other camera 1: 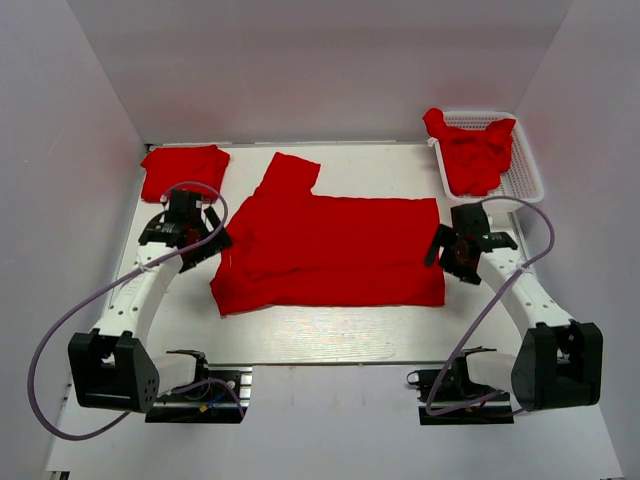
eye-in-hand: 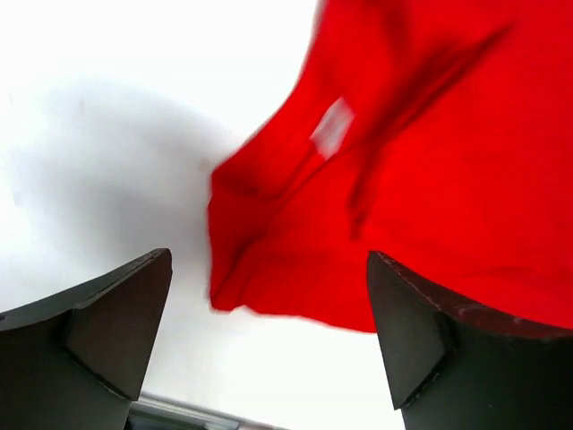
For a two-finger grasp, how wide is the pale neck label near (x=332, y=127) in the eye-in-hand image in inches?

0.7in

